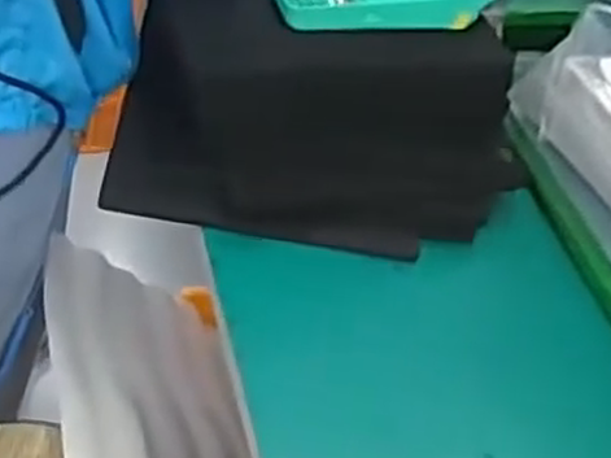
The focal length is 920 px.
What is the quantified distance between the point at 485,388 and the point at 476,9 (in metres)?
0.287

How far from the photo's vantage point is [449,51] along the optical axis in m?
0.774

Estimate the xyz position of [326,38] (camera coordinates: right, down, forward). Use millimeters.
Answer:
(10, -144, 751)

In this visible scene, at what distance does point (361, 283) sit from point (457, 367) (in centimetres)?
9.3

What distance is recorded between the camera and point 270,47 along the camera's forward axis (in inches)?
28.76

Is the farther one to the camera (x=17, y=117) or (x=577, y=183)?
(x=577, y=183)

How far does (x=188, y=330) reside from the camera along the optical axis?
1.051 m

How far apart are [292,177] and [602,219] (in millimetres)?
241

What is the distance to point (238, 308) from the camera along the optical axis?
0.677m

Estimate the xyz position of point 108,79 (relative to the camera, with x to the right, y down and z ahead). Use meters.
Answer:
(-0.160, -0.121, 0.746)

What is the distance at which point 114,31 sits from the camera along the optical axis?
0.721 m

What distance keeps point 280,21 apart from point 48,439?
1.406ft

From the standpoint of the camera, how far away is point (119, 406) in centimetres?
86.5

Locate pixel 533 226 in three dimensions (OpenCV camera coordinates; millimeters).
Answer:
(169, 1, 794)

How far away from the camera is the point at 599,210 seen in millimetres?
798

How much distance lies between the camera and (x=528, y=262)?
0.766m

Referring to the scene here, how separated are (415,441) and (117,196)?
11.18 inches

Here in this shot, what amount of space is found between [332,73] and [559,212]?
0.702 feet

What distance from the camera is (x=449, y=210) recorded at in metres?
0.768
